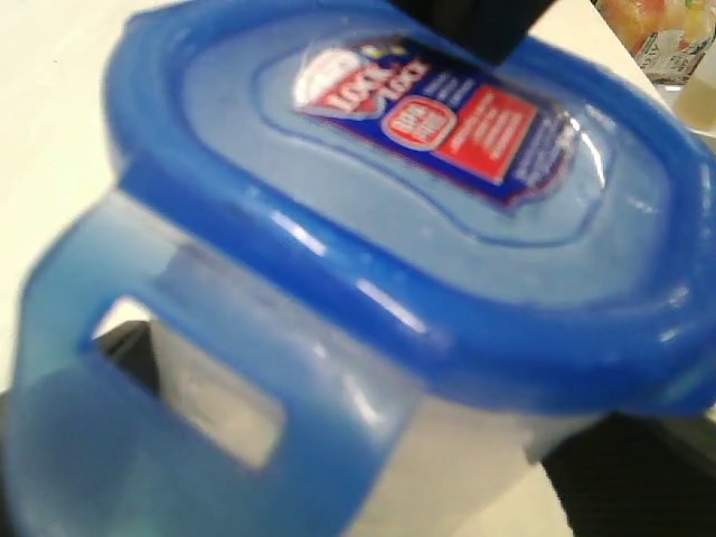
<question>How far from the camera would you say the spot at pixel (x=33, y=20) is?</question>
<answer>It's 40.6 cm away.</answer>
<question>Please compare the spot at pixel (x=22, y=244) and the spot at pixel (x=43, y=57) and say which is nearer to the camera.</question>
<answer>Looks like the spot at pixel (x=22, y=244).</answer>
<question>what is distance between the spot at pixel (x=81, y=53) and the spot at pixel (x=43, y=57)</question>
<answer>It comes to 2.4 cm.</answer>
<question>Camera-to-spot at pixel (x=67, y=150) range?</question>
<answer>The camera is 31.2 cm from the spot at pixel (x=67, y=150).</answer>
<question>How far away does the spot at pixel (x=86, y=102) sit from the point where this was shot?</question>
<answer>It's about 35.0 cm away.</answer>
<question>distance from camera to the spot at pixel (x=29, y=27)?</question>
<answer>I'd say 39.9 cm.</answer>
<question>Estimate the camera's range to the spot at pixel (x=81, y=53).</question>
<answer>About 38.8 cm from the camera.</answer>
